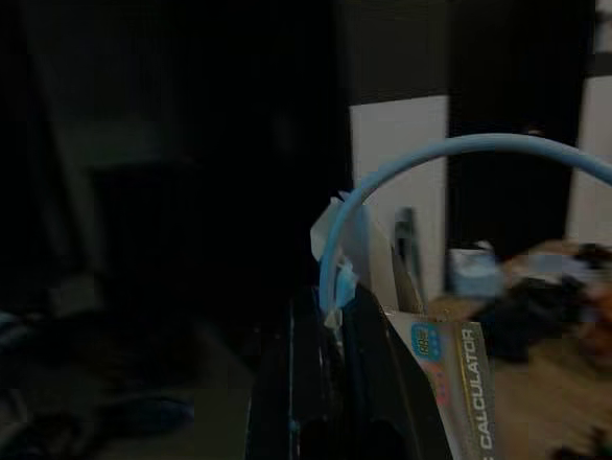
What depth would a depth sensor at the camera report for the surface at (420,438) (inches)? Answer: 2.4
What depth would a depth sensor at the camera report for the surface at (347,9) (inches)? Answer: 35.5
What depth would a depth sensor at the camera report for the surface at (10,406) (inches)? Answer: 32.8
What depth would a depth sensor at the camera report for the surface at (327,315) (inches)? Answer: 3.4
